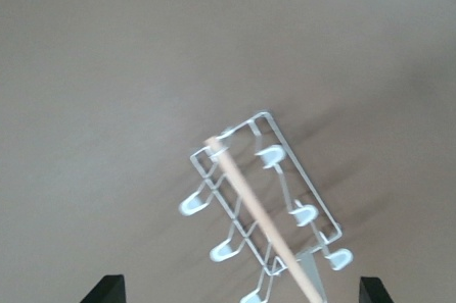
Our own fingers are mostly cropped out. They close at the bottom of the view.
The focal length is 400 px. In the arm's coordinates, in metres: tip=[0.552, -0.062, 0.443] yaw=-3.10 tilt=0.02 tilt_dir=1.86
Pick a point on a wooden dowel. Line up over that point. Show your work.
Wooden dowel: pixel (226, 162)
Going straight down, the gripper lands at: (258, 159)
Error right in the picture ≈ -0.031 m
Error up in the picture ≈ 0.021 m
Picture right, in the arm's axes = (cos(yaw), sin(yaw)) = (cos(-3.10), sin(-3.10)) = (-0.999, -0.042)
Picture up, in the arm's axes = (-sin(yaw), cos(yaw)) = (0.042, -0.999)
Move = error right × picture right + error up × picture up = -0.031 × (-0.999, -0.042) + 0.021 × (0.042, -0.999) = (0.032, -0.020) m
Goal = tip + move = (0.552, -0.062) + (0.032, -0.020) = (0.584, -0.082) m
Length of the move = √(0.032² + (-0.020)²) = 0.038 m
Lined up already (within 0.02 m)? 0.038 ≥ 0.02, so no
